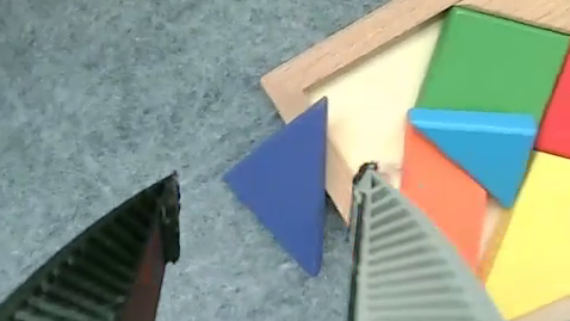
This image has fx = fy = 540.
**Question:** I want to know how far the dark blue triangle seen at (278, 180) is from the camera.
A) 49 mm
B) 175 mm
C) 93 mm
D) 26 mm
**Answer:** B) 175 mm

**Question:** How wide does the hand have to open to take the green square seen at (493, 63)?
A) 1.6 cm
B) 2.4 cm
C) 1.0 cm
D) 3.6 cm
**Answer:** D) 3.6 cm

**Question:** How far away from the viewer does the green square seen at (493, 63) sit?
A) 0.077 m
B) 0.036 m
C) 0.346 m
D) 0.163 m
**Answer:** D) 0.163 m

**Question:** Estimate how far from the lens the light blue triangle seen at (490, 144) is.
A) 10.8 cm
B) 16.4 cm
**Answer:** B) 16.4 cm

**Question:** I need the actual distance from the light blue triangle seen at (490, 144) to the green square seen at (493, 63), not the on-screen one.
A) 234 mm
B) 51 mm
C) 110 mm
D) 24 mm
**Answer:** D) 24 mm

